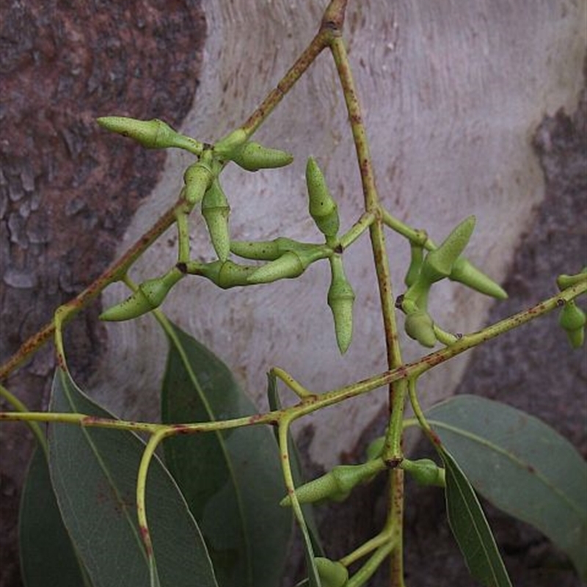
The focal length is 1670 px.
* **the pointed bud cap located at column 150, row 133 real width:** 0.005 m
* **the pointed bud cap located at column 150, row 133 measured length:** 0.019 m
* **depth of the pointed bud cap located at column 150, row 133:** 0.294 m
